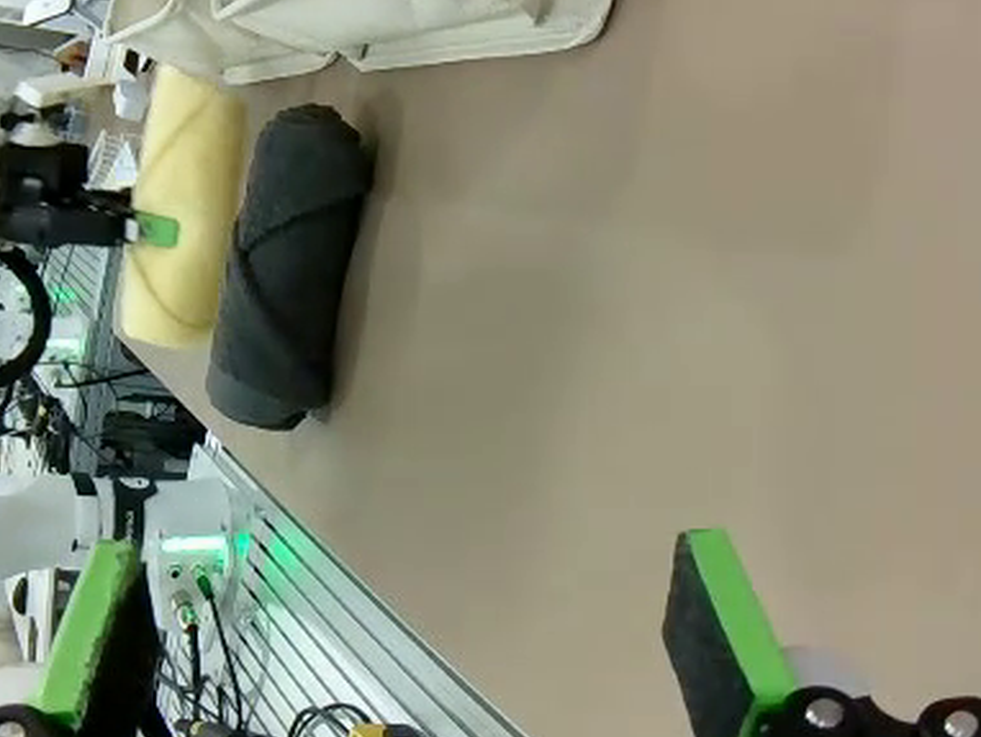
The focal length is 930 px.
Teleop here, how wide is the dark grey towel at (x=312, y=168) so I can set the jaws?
75 mm
